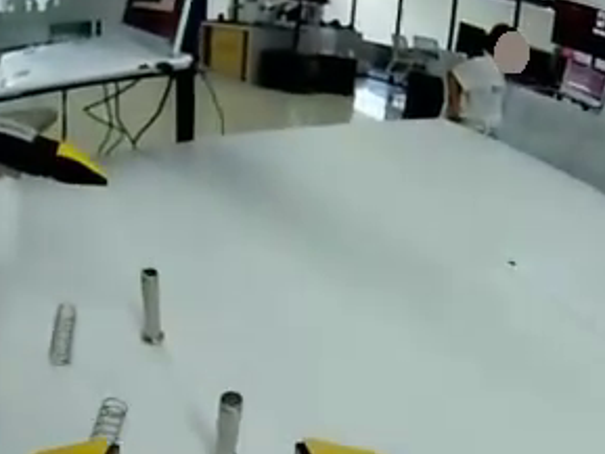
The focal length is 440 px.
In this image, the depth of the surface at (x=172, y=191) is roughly 53.0 centimetres.
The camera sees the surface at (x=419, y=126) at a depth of 108.2 centimetres.
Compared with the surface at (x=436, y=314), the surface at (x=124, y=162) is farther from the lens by 22.0 centimetres.
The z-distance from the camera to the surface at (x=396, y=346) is 33.8 centimetres.
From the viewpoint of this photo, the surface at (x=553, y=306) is 43.1 centimetres away.
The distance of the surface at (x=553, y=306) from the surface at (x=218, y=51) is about 522.1 centimetres.
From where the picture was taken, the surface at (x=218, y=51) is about 500.6 centimetres away.
